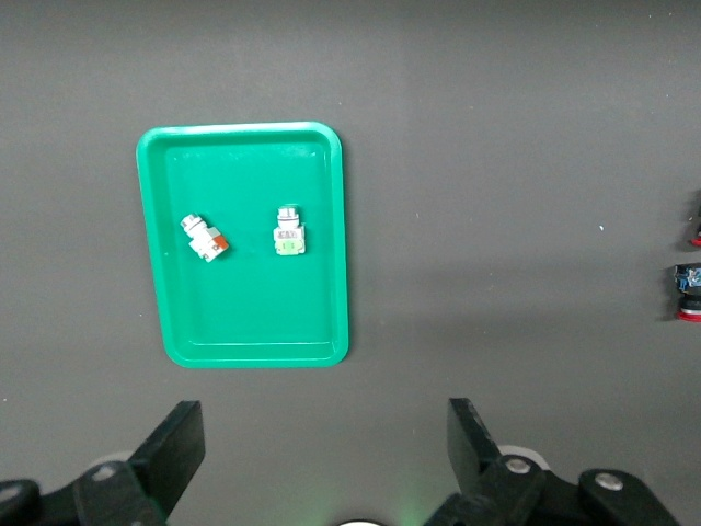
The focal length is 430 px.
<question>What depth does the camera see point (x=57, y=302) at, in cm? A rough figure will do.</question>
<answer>It's about 62 centimeters away.</answer>
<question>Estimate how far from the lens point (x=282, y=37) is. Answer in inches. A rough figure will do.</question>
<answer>About 21 inches.</answer>
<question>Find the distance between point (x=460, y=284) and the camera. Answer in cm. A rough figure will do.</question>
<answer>60 centimeters.</answer>
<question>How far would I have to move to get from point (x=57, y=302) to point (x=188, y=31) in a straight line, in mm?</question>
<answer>It comes to 429 millimeters.</answer>
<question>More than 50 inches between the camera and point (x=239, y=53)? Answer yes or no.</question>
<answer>no</answer>
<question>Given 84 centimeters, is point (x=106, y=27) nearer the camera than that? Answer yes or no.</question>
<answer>yes</answer>
